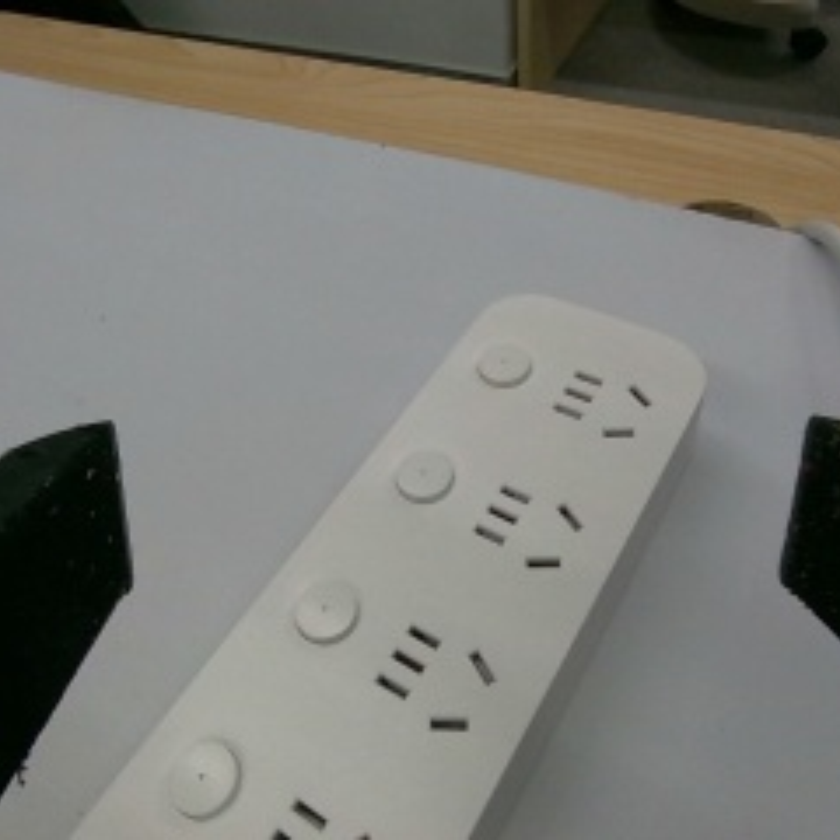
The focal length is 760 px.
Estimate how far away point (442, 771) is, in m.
0.152
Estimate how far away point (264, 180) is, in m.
0.350
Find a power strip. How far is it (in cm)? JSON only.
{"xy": [432, 593], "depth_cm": 17.6}
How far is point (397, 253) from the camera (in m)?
0.304
